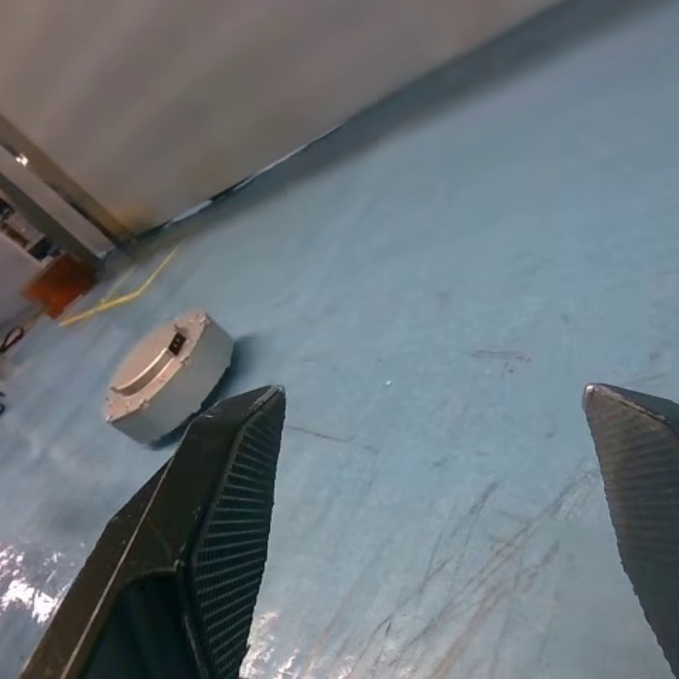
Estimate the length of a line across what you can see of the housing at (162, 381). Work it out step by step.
True span ~ 8.7 cm
Edge pixels: (119, 429), (217, 323)
Apparent span = sqrt((217 - 119)**2 + (429 - 323)**2) = 144 px
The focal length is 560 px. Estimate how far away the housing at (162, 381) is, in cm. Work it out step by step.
Distance from the camera = focal length * true span / apparent span = 560 * 8.7 / 144 = 33.8 cm
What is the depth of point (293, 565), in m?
0.216
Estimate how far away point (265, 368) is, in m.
0.345
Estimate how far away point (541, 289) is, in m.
0.237
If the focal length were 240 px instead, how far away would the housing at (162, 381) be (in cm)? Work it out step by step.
Distance from the camera = focal length * true span / apparent span = 240 * 8.7 / 144 = 14.5 cm
